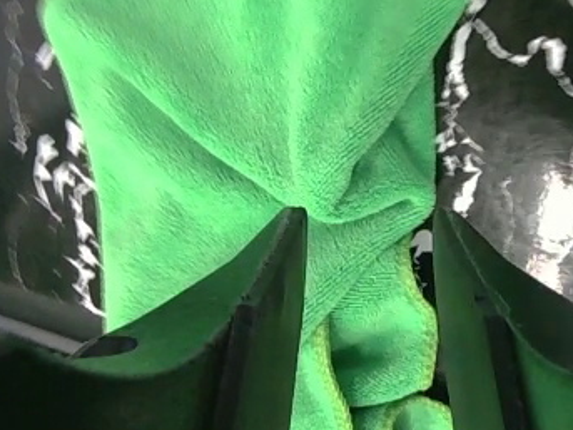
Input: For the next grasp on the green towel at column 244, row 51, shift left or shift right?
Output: Left, judging by the image.
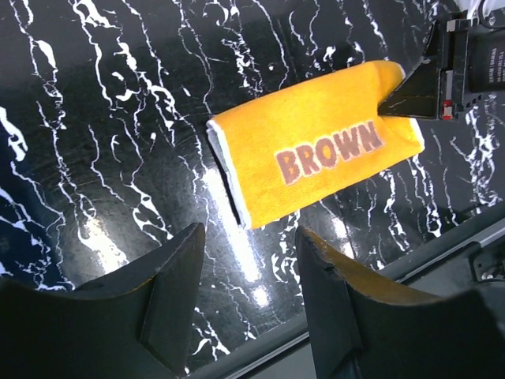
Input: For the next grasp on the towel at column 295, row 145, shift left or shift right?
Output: Right, judging by the image.
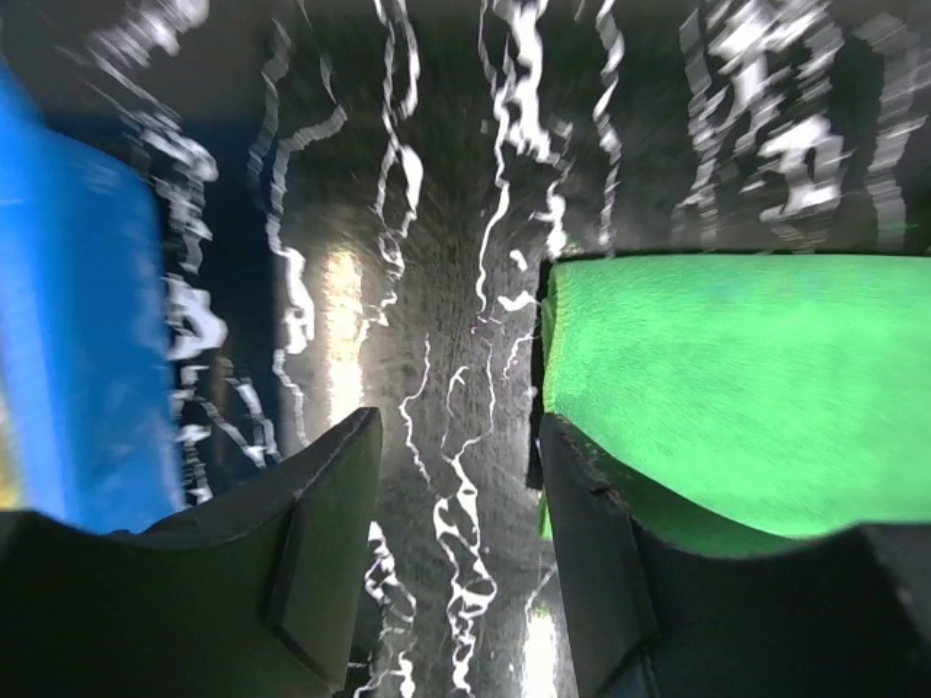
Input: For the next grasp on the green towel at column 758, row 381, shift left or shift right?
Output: Right, judging by the image.
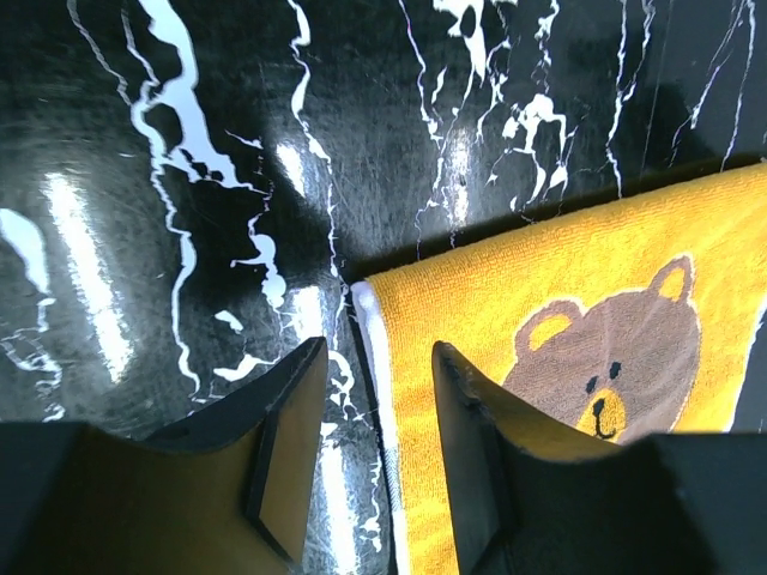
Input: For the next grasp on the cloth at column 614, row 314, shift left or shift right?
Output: Right, judging by the image.
